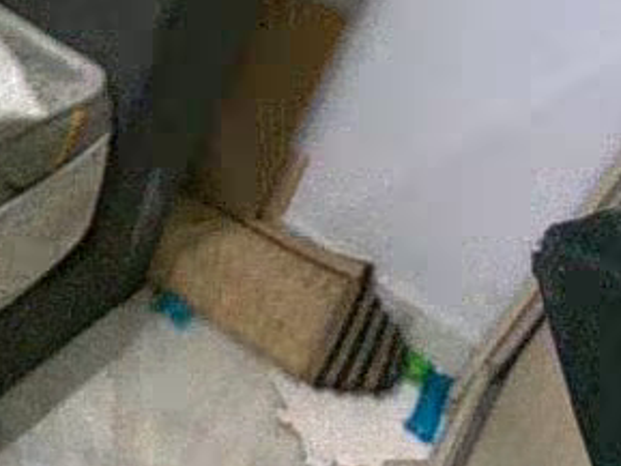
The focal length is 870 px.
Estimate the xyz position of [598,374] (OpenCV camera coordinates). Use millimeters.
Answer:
(29, 15, 97)

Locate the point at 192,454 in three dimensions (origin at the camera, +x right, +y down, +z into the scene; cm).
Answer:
(-14.2, 26.2, 104.5)

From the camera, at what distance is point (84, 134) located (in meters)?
0.858

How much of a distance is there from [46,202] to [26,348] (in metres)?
0.242

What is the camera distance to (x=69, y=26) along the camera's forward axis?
0.900m

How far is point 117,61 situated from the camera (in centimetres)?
89.7

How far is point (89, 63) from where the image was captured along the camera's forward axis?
902 mm

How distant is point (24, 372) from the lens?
3.374ft

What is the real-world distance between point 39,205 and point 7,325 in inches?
6.76

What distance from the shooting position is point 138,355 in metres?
1.106

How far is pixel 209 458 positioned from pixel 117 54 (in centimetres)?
48.7

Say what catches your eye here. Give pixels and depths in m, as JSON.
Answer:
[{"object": "crumpled white scrap", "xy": [351, 430], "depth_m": 1.197}, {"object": "brown cardboard box", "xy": [271, 301], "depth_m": 1.249}]

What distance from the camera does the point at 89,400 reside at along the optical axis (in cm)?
103.1

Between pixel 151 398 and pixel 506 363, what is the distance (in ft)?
1.636

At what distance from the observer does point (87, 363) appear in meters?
1.065
